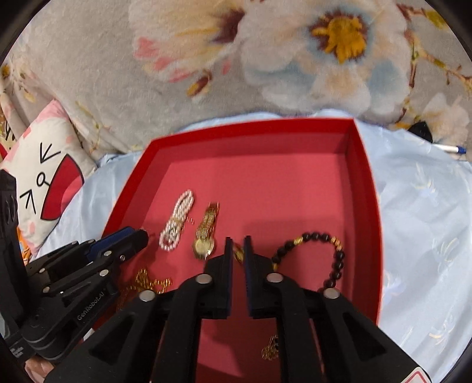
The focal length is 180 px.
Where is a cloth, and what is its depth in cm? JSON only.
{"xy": [135, 71], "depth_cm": 19.5}
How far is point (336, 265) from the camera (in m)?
0.119
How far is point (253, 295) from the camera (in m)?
0.070
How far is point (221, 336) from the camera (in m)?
0.119
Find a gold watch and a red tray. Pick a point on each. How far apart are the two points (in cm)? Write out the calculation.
Gold watch: at (203, 244), depth ≈ 16.4 cm
Red tray: at (280, 180), depth ≈ 17.9 cm
Offset across the image ≈ 9.6 cm
Depth offset = 17.9 − 16.4 = 1.5 cm
Distance = √(offset across the image² + depth offset²) = √(9.6² + 1.5²) = 9.7 cm
